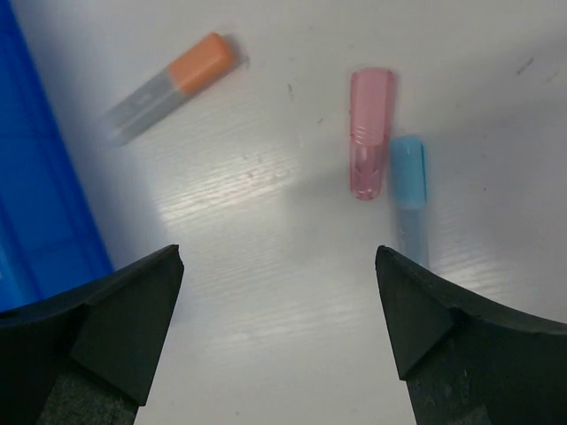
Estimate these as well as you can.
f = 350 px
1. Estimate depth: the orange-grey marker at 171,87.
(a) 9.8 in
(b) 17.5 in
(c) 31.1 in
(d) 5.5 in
(a)
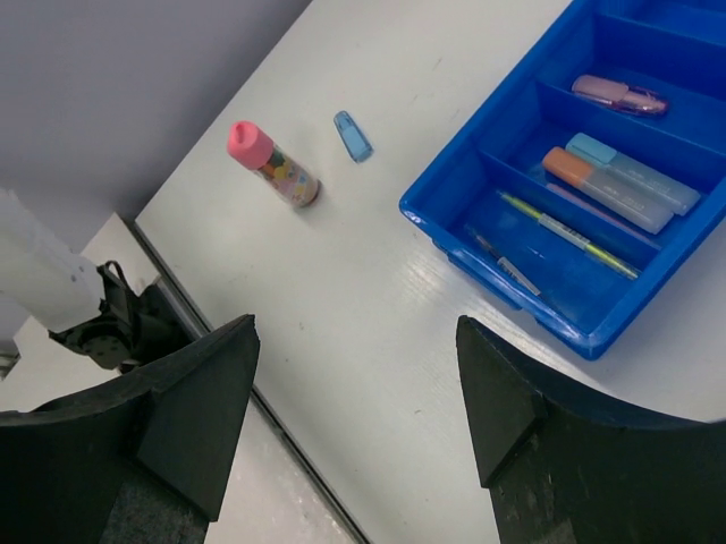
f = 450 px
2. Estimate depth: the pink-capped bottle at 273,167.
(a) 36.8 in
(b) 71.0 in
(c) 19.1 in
(c)
